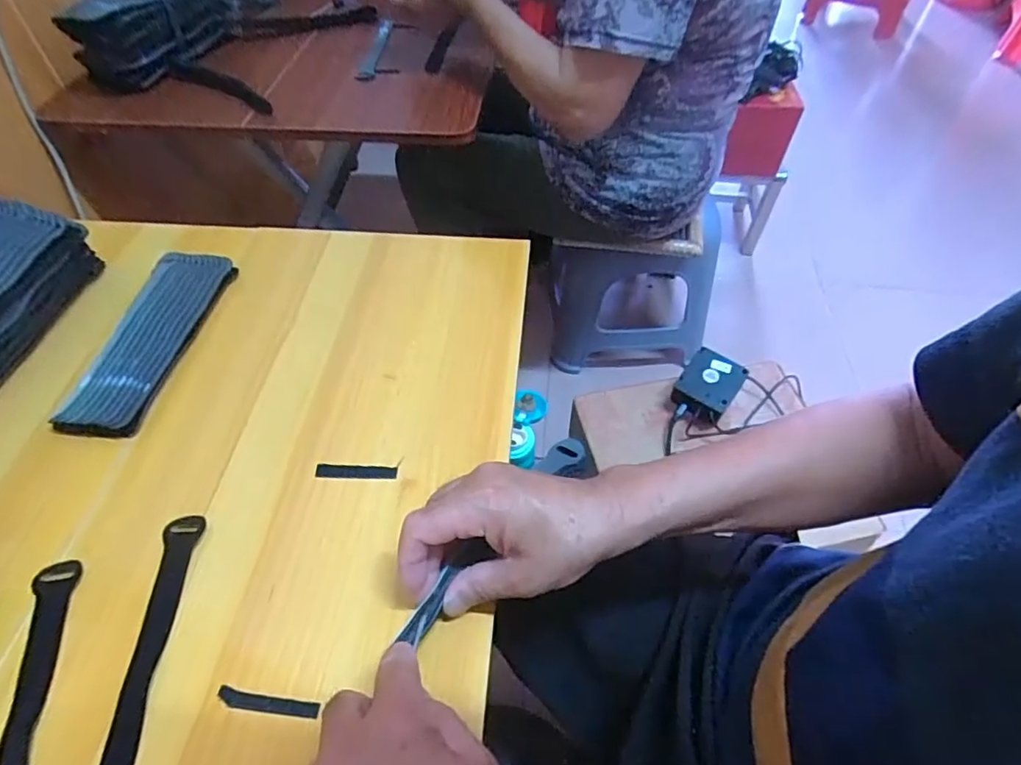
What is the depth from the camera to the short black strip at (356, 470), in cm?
42.2
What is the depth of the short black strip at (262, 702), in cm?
32.6
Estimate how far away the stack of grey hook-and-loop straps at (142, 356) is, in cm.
49.2
